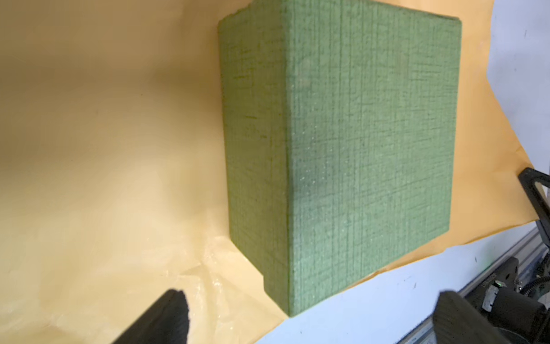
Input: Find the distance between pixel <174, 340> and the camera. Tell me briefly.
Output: Estimated at 9.6 cm.
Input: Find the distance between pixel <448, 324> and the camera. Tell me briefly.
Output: Estimated at 8.4 cm.
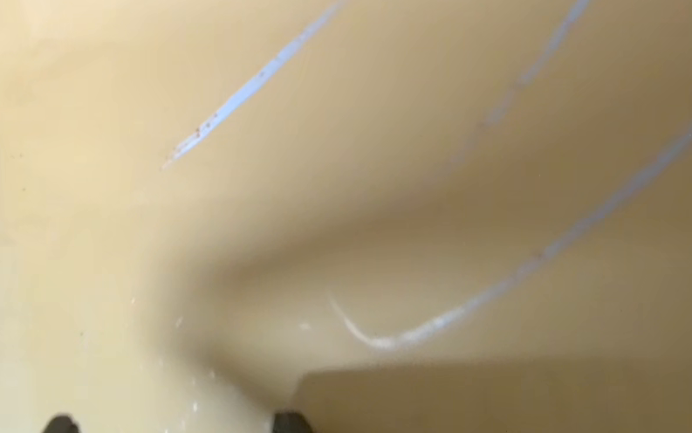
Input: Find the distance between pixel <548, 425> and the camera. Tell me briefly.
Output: Estimated at 8.9 cm.
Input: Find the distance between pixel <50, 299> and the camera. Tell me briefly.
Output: Estimated at 12.4 cm.
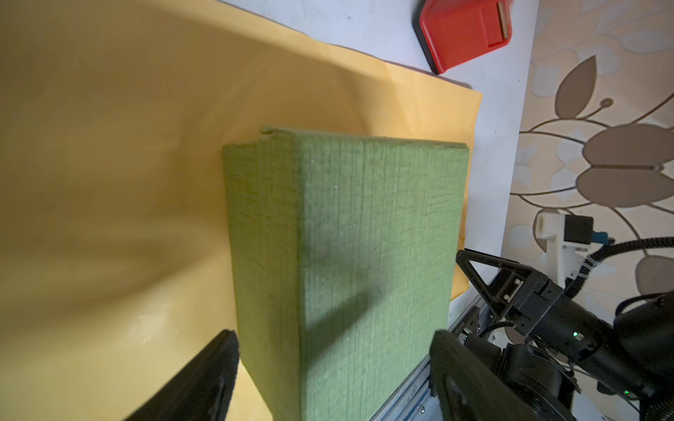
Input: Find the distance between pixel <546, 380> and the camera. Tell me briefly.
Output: Estimated at 32.3 cm.
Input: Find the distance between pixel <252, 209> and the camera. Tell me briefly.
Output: Estimated at 10.0 cm.
